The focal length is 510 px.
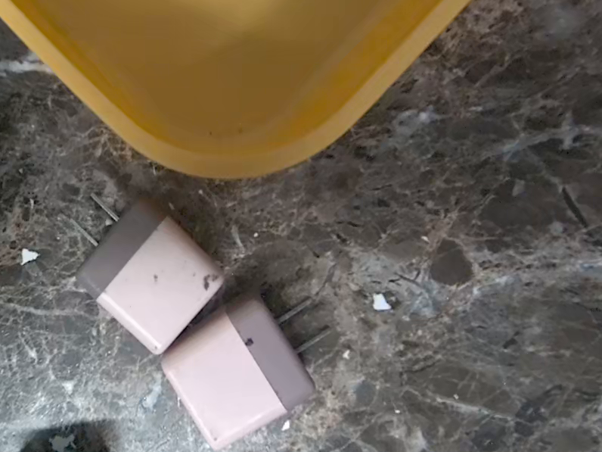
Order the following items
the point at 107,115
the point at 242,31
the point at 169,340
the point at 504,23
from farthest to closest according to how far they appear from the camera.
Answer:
the point at 504,23, the point at 242,31, the point at 169,340, the point at 107,115

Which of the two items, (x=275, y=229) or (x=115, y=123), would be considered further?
(x=275, y=229)

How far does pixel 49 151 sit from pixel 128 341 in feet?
0.277

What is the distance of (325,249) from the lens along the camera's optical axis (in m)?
0.223

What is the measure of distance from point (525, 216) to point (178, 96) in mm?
144

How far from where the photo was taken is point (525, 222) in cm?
23.8

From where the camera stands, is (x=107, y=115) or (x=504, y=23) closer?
(x=107, y=115)

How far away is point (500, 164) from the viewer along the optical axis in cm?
23.5

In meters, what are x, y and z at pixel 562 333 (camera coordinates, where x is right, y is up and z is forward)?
(0.095, -0.039, 0.241)

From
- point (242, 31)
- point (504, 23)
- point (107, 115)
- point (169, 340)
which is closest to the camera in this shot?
point (107, 115)

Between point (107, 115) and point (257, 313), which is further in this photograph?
point (257, 313)

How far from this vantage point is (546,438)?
24.0 centimetres

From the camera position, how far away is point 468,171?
0.233m

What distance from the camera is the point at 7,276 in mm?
197

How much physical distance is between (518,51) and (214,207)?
130mm

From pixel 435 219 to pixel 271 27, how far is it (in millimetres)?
98

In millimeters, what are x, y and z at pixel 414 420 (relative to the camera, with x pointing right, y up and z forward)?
(42, -74, 230)

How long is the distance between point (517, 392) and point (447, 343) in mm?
32

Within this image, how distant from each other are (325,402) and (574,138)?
0.136m

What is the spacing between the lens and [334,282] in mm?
224

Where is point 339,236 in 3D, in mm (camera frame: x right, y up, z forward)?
(13, -4, 224)

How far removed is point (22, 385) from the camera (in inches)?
7.82

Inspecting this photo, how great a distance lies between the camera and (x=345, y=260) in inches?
8.84
